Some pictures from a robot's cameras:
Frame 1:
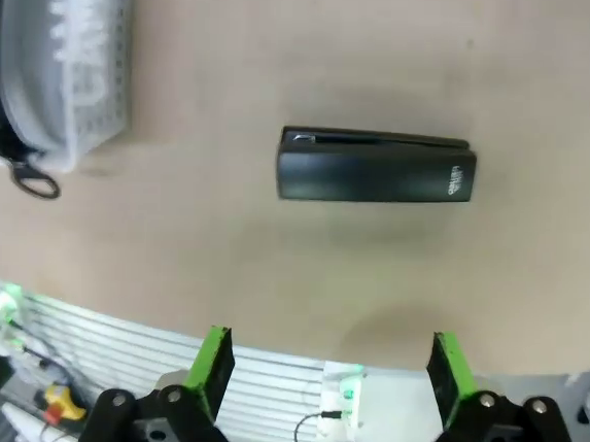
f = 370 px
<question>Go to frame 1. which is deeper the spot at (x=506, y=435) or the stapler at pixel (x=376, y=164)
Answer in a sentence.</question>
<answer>Of the spot at (x=506, y=435) and the stapler at pixel (x=376, y=164), the one with the larger depth is the stapler at pixel (x=376, y=164).</answer>
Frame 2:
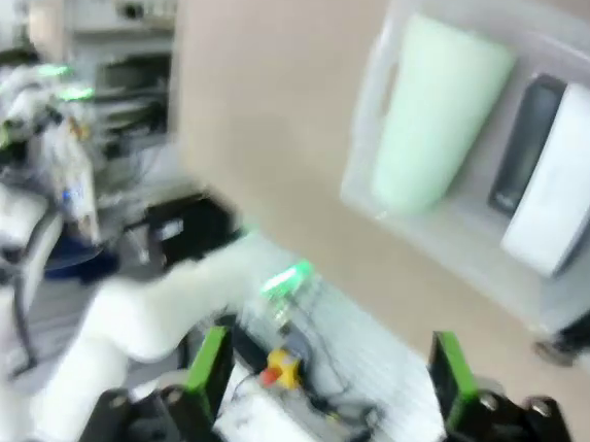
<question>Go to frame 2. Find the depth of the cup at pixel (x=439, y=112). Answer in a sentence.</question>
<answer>In camera coordinates, the cup at pixel (x=439, y=112) has a depth of 25.5 cm.</answer>
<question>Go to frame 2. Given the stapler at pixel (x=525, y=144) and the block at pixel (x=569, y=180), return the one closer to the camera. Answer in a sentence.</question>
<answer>For the stapler at pixel (x=525, y=144) versus the block at pixel (x=569, y=180), closer to the camera is the block.</answer>
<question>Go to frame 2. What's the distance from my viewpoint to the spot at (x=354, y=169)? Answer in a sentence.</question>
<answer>From where the picture was taken, the spot at (x=354, y=169) is about 33.1 cm away.</answer>
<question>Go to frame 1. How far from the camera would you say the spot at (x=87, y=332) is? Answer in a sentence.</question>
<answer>From where the picture was taken, the spot at (x=87, y=332) is about 58.6 cm away.</answer>
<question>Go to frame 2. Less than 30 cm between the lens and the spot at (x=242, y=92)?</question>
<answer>No.</answer>
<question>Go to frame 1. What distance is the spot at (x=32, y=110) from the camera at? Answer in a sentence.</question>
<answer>The estimated depth of the spot at (x=32, y=110) from the camera is 16.9 cm.</answer>
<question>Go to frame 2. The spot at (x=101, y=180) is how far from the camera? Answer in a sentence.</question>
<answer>The depth of the spot at (x=101, y=180) is 222.4 cm.</answer>
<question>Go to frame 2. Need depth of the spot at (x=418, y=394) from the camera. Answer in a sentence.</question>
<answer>The distance between the lens and the spot at (x=418, y=394) is 62.0 cm.</answer>
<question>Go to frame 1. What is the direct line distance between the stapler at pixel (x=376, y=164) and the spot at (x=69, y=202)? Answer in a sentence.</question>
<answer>The stapler at pixel (x=376, y=164) and the spot at (x=69, y=202) are 27.0 cm apart.</answer>
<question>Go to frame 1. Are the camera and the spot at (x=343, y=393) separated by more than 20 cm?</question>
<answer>Yes.</answer>
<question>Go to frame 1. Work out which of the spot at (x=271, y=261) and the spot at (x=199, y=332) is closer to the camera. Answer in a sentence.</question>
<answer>Between the spot at (x=271, y=261) and the spot at (x=199, y=332), the one closer to the camera is the spot at (x=271, y=261).</answer>
